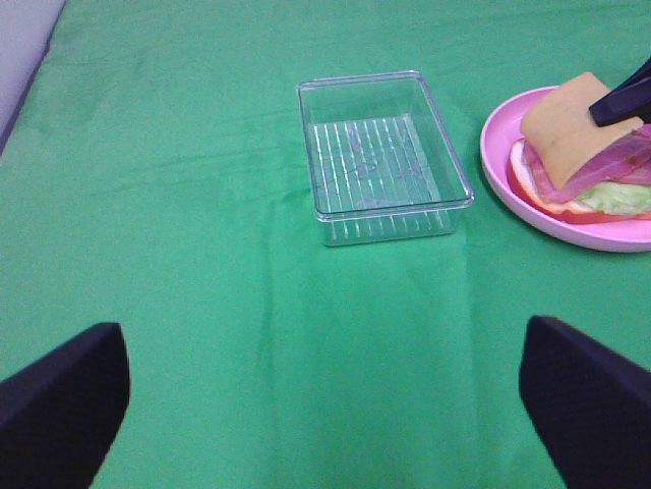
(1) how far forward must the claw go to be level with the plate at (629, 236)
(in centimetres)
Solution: approximately 29.9 cm
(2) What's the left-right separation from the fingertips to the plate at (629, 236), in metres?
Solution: 0.268 m to the right
